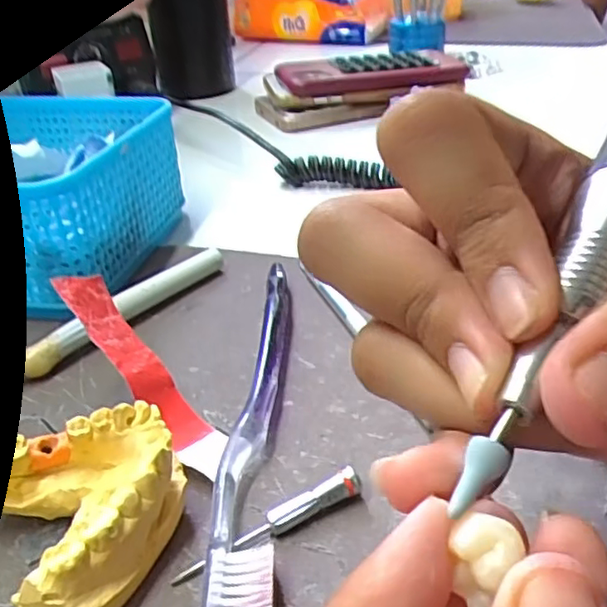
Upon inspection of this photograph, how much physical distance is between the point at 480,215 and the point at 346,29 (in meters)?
0.67

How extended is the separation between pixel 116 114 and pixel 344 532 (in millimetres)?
262

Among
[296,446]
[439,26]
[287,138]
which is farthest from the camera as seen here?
[439,26]

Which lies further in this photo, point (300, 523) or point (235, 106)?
point (235, 106)

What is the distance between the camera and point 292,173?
1.295 ft

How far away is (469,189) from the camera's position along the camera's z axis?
0.10m

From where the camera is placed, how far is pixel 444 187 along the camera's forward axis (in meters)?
0.11

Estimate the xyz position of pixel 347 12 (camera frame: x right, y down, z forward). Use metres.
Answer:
(0.050, -0.326, 0.709)

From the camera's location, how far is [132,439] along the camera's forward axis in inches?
7.46

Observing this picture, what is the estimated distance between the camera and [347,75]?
0.49 meters

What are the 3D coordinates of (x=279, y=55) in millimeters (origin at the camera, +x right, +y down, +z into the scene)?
(-29, -291, 742)

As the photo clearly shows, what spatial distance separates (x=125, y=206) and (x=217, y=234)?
0.476 ft

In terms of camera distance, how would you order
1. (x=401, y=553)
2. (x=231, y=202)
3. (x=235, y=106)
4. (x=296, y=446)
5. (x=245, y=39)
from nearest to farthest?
(x=401, y=553), (x=296, y=446), (x=231, y=202), (x=235, y=106), (x=245, y=39)

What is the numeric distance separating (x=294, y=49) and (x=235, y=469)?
63.7 centimetres

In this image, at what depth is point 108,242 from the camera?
286 millimetres

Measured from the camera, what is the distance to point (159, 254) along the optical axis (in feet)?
1.09

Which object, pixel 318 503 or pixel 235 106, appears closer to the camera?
pixel 318 503

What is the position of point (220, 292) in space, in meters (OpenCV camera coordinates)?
(-0.039, -0.005, 0.296)

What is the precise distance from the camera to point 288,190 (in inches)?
15.77

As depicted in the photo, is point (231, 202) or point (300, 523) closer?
point (300, 523)

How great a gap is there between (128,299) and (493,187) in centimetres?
20.0

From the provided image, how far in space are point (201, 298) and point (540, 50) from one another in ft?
1.80

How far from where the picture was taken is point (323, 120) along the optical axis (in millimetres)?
486
